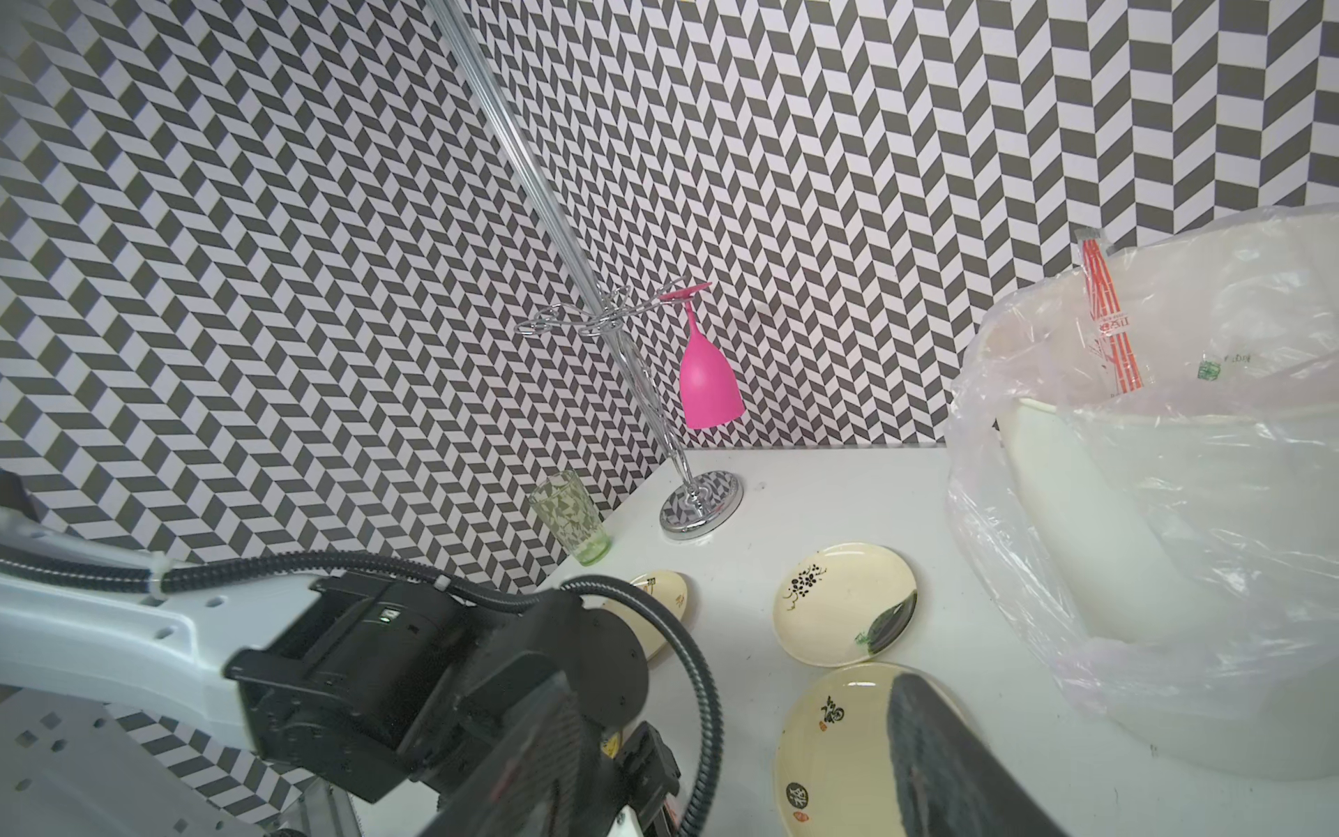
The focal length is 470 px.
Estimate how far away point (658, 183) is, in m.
0.685
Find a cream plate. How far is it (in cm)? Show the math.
Pixel: (844, 605)
Endpoints: (777, 638), (911, 571)
Apparent size = √((911 − 777)² + (638 − 571)²) = 150 px
Actual size ≈ 14.8 cm
Depth = focal length × actual size ÷ apparent size = 470 × 14.8 ÷ 150 = 46.4 cm
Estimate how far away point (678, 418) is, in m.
0.961
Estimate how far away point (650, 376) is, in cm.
94.5
